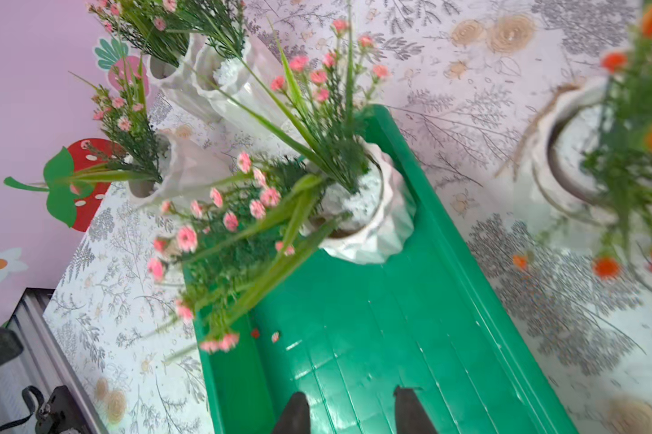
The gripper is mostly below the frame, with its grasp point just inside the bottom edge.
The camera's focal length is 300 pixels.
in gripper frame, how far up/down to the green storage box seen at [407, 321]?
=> Down 9.4 centimeters.
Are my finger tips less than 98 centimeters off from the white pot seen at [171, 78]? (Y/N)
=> Y.
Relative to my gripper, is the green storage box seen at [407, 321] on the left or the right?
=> Right.
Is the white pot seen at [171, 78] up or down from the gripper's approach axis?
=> Up.
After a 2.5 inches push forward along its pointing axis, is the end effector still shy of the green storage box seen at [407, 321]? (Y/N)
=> Y.
